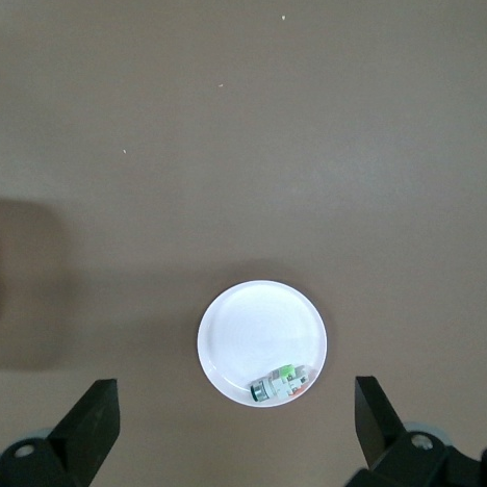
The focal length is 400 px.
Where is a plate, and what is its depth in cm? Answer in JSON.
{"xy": [259, 328], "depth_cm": 58.5}
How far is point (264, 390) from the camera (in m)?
0.563
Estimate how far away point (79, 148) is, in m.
0.580
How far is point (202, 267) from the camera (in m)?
0.586
